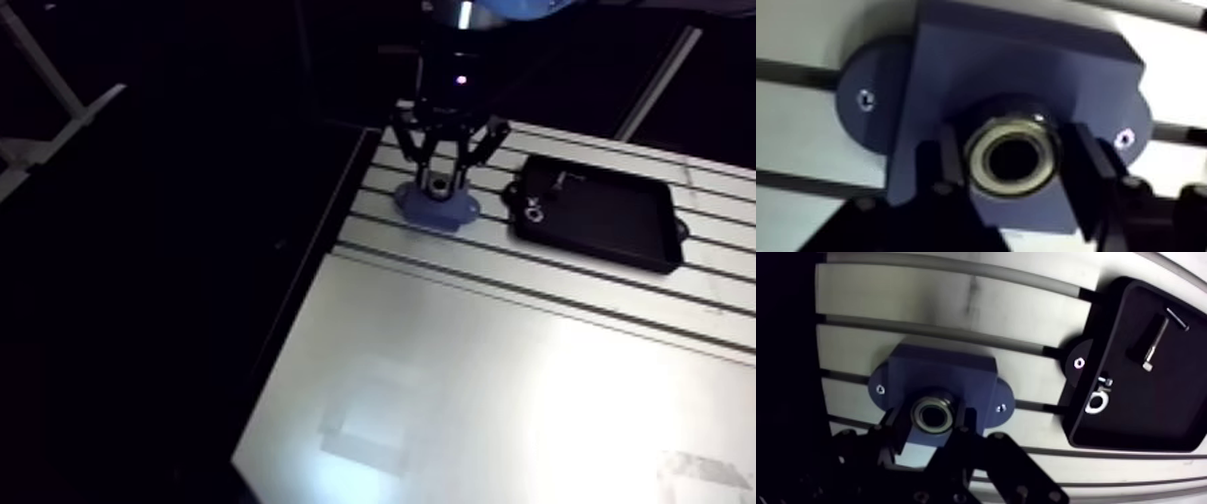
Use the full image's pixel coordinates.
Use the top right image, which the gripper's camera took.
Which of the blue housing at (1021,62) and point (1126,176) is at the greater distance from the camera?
blue housing at (1021,62)
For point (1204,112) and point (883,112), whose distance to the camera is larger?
point (1204,112)
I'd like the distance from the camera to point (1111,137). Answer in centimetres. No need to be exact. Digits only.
19
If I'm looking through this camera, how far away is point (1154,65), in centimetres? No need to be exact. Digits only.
21
